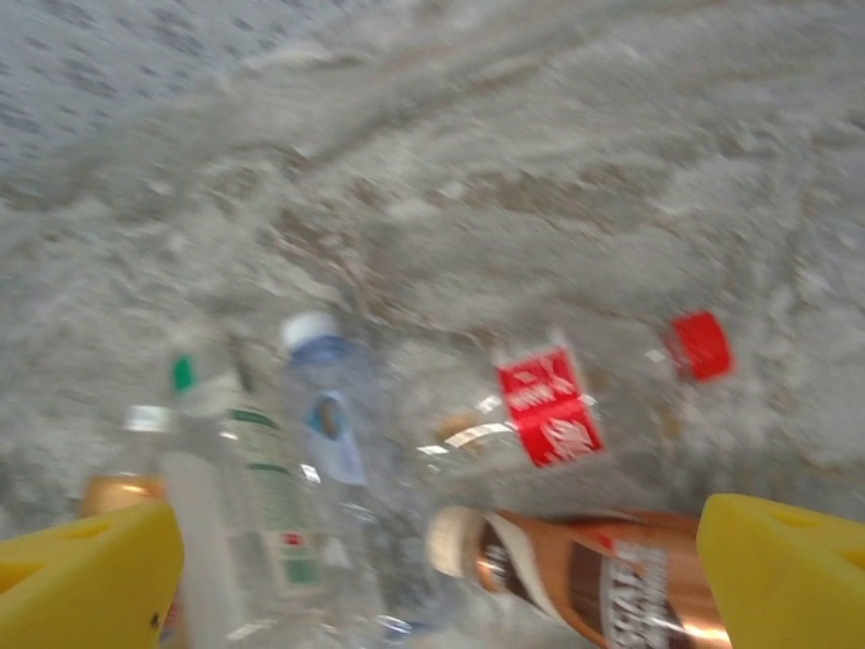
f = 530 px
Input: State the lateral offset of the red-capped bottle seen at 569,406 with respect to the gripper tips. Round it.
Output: Right 5 cm.
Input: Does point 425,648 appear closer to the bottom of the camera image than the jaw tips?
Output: Yes.
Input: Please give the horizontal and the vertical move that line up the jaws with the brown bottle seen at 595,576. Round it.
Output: Right 6 cm, down 10 cm.
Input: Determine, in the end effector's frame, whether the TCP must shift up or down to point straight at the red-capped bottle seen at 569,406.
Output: Down.
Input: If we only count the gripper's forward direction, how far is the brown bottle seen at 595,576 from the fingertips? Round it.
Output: 7 cm.
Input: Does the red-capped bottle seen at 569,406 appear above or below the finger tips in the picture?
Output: Above.
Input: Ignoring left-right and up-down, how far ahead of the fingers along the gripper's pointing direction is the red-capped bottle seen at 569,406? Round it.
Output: 11 cm.
